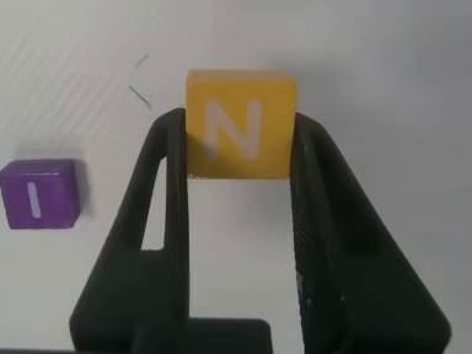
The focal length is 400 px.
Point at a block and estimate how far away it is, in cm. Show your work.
Position in the image: (241, 101)
Edges: (187, 124), (293, 124)
Span in the image = 293 - 187 = 106 px
Physical span ~ 2.9 cm
Depth = focal length * physical span / span in the image = 400 * 2.9 / 106 = 10.9 cm
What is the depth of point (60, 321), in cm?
21.5
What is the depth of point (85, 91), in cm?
17.4
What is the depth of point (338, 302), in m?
0.067
